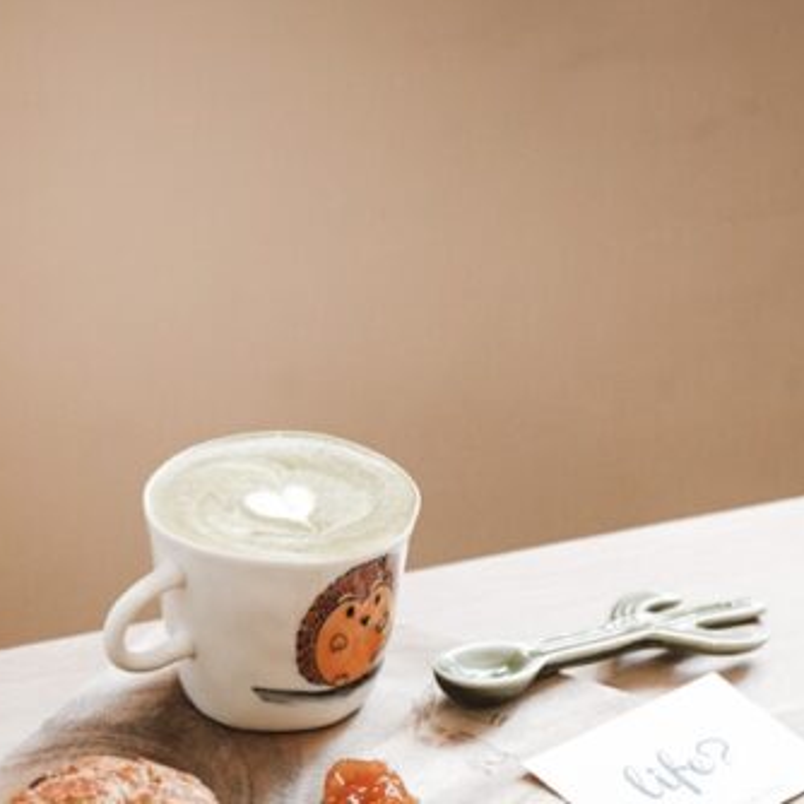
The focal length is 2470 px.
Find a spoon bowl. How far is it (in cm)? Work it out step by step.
Location: (487, 672)
Edges: (436, 677), (545, 665)
Span in the image = √((545 − 436)² + (677 − 665)²) = 110 px
Actual span ≈ 3.8 cm
Depth = focal length × actual span ÷ span in the image = 2470 × 3.8 ÷ 110 = 85.3 cm
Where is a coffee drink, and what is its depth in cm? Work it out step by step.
Location: (282, 497)
Edges: (148, 492), (417, 501)
Span in the image = √((417 − 148)² + (501 − 492)²) = 269 px
Actual span ≈ 9.2 cm
Depth = focal length × actual span ÷ span in the image = 2470 × 9.2 ÷ 269 = 84.5 cm
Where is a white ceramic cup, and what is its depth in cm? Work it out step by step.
Location: (263, 615)
Edges: (104, 636), (393, 598)
Span in the image = √((393 − 104)² + (636 − 598)²) = 291 px
Actual span ≈ 9.6 cm
Depth = focal length × actual span ÷ span in the image = 2470 × 9.6 ÷ 291 = 81.5 cm
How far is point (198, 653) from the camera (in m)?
0.824
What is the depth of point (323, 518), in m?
0.835
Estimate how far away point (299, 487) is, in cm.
85.8
